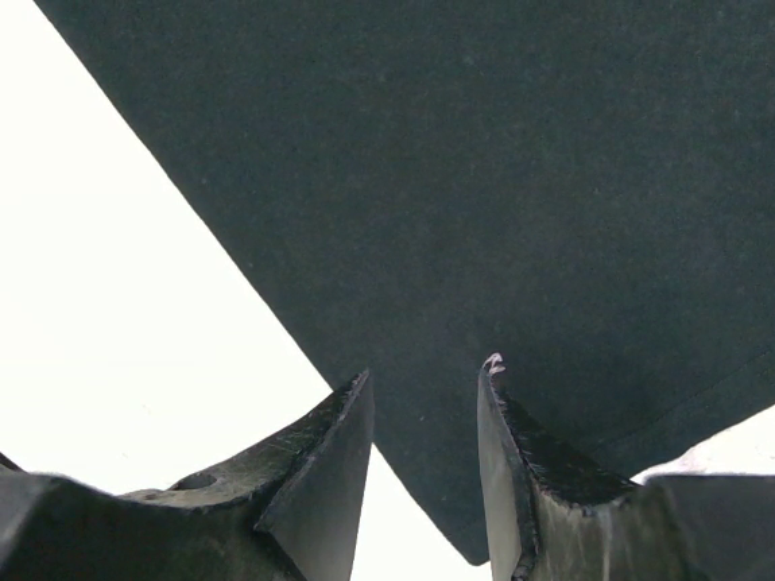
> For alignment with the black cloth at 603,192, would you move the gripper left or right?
Right.
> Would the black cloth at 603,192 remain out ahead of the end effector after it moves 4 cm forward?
Yes.
